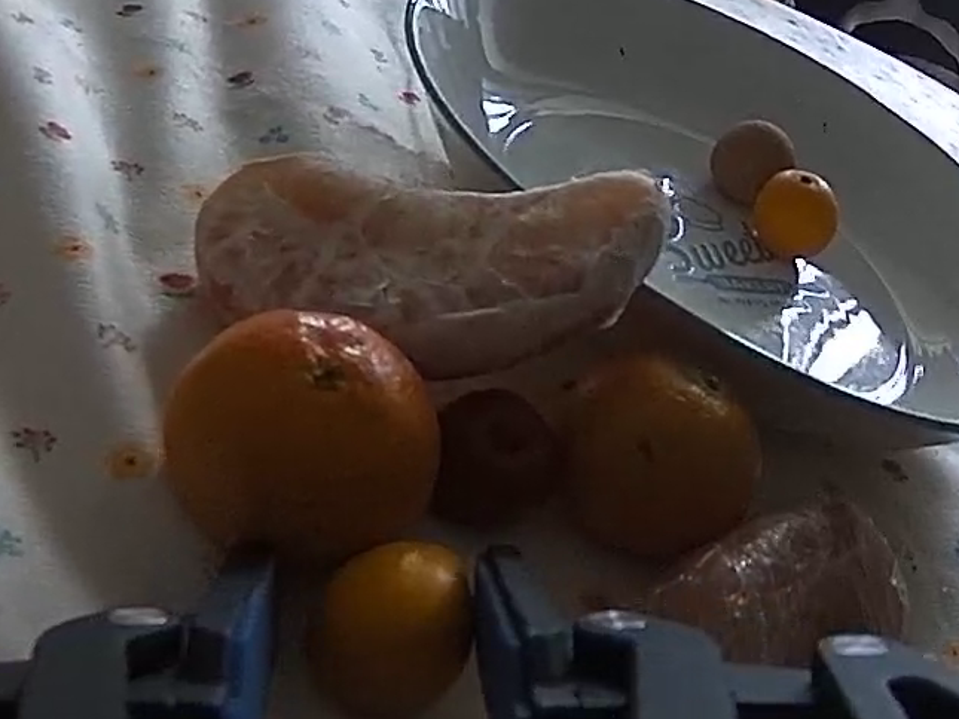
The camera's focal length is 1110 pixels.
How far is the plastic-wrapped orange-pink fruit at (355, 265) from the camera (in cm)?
20.4
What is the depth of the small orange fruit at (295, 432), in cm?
16.4
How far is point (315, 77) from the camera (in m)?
0.291
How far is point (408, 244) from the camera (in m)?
0.197
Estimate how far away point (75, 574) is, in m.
0.160
